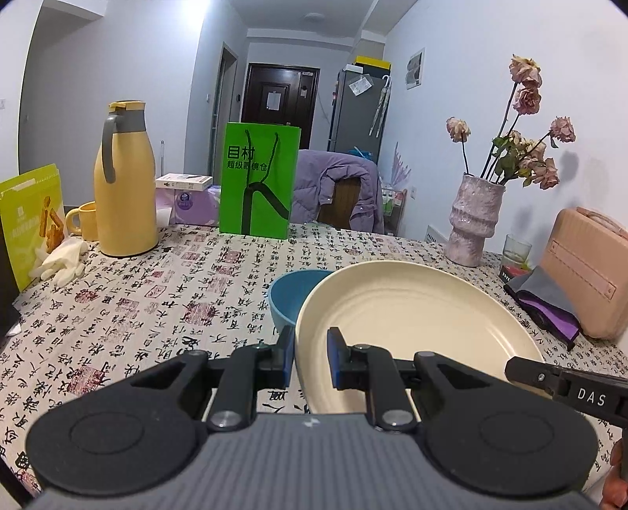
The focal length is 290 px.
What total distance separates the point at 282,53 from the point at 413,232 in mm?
4071

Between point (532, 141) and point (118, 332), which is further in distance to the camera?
point (532, 141)

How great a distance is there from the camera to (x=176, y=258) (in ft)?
1.79

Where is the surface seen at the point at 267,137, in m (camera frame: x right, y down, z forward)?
(-0.104, -0.285, 0.627)

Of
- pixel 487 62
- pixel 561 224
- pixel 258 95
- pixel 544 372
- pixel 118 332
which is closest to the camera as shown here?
pixel 544 372

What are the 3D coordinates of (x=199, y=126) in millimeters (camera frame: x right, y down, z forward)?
(-1251, -1497, 2850)

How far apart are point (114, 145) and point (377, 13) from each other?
134.42 inches

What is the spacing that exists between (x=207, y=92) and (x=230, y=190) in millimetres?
2921

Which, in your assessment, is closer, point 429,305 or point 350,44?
point 429,305

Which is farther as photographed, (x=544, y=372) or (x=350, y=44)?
(x=350, y=44)

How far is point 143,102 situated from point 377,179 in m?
1.15

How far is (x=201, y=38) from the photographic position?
2.15m

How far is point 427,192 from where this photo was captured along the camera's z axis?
5.978 feet

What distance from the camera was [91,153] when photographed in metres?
2.42

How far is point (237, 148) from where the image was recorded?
2.086 ft

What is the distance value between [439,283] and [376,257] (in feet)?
1.56

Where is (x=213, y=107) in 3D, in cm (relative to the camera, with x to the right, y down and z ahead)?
(-123.3, -190.8, 314.5)

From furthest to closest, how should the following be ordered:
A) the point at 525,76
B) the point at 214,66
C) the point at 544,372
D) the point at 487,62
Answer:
the point at 214,66 > the point at 487,62 > the point at 525,76 > the point at 544,372

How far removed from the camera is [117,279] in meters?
0.45

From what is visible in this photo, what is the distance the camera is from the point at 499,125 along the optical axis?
40.85 inches

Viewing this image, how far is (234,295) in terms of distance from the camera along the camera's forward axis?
1.531 feet

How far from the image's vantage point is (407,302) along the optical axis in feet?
0.73

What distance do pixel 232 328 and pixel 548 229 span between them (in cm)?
99.1
